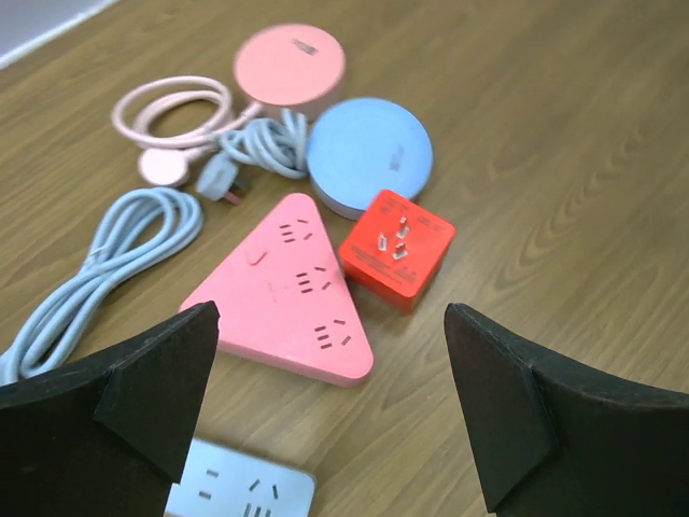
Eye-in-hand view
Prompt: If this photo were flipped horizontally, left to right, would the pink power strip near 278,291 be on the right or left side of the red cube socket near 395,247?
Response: Right

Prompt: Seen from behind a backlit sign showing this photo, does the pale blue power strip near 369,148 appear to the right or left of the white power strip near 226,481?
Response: Left

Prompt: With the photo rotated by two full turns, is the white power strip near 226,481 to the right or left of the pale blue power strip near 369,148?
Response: Left

